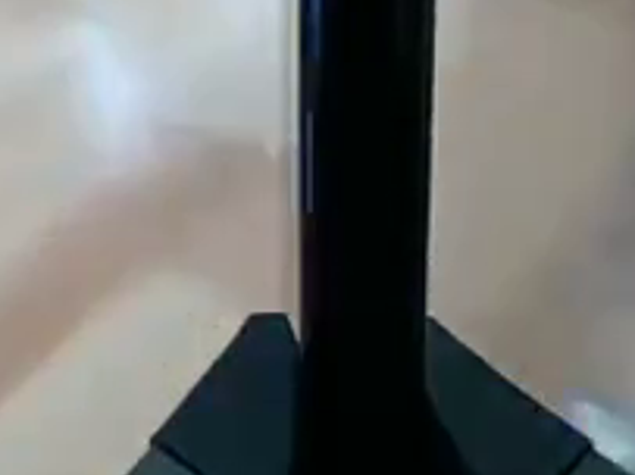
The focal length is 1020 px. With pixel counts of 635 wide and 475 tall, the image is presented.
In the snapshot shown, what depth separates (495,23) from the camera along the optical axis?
436 mm

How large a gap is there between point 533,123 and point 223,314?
0.159 metres

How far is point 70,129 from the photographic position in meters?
0.317

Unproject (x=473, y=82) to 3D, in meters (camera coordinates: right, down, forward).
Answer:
(0.057, -0.058, 0.381)

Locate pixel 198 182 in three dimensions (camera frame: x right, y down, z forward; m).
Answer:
(-0.036, -0.016, 0.298)

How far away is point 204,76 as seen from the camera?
36.1cm

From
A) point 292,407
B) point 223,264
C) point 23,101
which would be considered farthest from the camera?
point 23,101

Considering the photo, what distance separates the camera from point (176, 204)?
287mm

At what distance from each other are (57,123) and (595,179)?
173 millimetres

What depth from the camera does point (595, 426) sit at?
0.761 ft

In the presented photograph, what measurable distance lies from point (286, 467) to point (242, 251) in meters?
0.202

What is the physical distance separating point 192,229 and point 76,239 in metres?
0.032

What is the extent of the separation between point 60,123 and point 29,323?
102 millimetres

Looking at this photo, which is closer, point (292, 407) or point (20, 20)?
point (292, 407)

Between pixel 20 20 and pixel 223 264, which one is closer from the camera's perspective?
pixel 223 264

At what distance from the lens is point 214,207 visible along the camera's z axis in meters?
0.289

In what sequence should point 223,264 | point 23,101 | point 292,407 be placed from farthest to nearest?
point 23,101 > point 223,264 > point 292,407

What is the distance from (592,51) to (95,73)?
20.6cm

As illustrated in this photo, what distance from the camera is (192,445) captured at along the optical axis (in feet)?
0.246

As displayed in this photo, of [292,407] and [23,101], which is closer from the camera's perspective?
[292,407]

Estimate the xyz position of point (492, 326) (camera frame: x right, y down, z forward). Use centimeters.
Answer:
(4.3, 2.2, 25.9)

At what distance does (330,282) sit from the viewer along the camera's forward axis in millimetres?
84

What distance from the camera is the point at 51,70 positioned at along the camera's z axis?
35.0 cm
